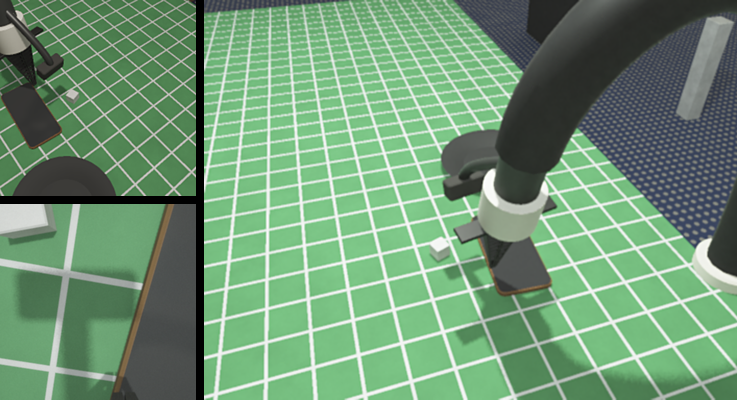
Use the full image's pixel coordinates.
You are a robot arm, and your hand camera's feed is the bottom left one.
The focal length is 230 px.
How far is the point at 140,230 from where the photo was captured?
108mm

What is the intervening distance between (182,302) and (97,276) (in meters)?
0.042

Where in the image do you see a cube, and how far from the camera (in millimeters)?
(22, 219), 87 millimeters

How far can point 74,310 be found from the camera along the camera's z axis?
11.6cm

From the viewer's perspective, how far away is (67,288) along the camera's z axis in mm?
114

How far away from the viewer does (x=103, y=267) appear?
0.367 ft

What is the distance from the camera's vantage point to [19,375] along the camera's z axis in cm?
12.3

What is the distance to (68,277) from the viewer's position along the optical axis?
113mm

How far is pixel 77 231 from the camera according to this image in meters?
0.108

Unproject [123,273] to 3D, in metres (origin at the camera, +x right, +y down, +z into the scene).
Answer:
(0.013, -0.014, 0.112)

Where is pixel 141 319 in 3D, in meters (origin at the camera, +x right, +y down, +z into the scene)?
(0.021, 0.008, 0.108)

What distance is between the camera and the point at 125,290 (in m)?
0.114
